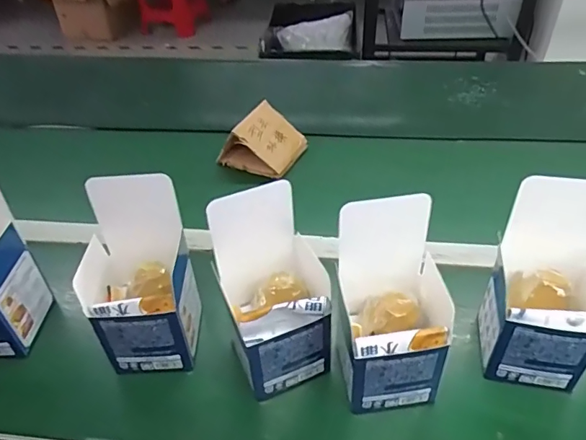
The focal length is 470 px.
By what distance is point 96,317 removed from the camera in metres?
0.43

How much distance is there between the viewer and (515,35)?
1961 mm

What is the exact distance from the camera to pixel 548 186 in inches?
16.22

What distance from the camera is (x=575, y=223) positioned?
0.42 m

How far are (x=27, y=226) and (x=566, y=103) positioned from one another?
89.8 centimetres

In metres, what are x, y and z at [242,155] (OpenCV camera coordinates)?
(-0.080, -0.102, 0.745)

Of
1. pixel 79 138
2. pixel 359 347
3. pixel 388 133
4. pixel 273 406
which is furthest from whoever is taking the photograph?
pixel 79 138

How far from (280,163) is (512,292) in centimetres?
40.0

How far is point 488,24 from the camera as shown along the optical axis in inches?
75.61

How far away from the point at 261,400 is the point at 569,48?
80.68 inches

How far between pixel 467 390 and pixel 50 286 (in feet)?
1.55

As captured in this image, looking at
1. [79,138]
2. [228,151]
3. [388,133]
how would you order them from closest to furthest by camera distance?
[228,151] < [388,133] < [79,138]

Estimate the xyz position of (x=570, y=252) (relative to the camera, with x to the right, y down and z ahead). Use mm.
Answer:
(257, 30, 435)

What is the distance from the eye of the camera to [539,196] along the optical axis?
0.42m

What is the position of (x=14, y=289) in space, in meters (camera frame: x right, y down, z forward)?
(-0.286, 0.072, 0.485)

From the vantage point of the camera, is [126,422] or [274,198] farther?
[126,422]

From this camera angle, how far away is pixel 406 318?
0.42 meters

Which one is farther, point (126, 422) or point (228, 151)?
point (228, 151)

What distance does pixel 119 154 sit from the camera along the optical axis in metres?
1.11

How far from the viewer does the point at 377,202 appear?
380 mm

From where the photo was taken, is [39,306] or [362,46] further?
[362,46]

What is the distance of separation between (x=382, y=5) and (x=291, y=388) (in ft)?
7.22

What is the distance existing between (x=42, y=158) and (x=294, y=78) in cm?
58.9
